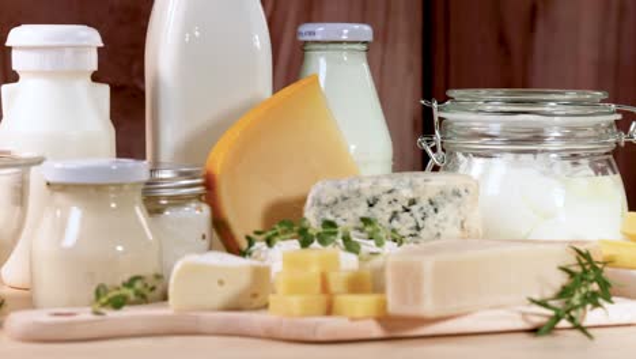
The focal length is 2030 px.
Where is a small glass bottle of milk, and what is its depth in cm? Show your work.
Position in the image: (349, 89)
Endpoints: (324, 23), (382, 173)
Size in the image = sqrt((382 - 324)^2 + (173 - 23)^2) = 161 px
Real size ≈ 10.0 cm
Distance = focal length * real size / size in the image = 2030 * 10.0 / 161 = 126.1 cm
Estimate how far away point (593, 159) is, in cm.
119.4
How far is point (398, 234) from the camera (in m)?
1.128
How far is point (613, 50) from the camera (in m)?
1.480
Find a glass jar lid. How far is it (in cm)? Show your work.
Position in the image: (527, 104)
Endpoints: (440, 104), (614, 105)
Size in the image = sqrt((614 - 440)^2 + (105 - 104)^2) = 174 px
Real size ≈ 10.2 cm
Distance = focal length * real size / size in the image = 2030 * 10.2 / 174 = 119.0 cm
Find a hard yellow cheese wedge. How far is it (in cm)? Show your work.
Position in the image: (273, 162)
Endpoints: (216, 231), (325, 99)
Size in the image = sqrt((325 - 216)^2 + (231 - 99)^2) = 171 px
Real size ≈ 9.9 cm
Distance = focal length * real size / size in the image = 2030 * 9.9 / 171 = 117.5 cm
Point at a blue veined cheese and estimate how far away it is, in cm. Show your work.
Position in the image: (401, 204)
Endpoints: (307, 197), (477, 208)
Size in the image = sqrt((477 - 307)^2 + (208 - 197)^2) = 170 px
Real size ≈ 9.4 cm
Distance = focal length * real size / size in the image = 2030 * 9.4 / 170 = 112.2 cm
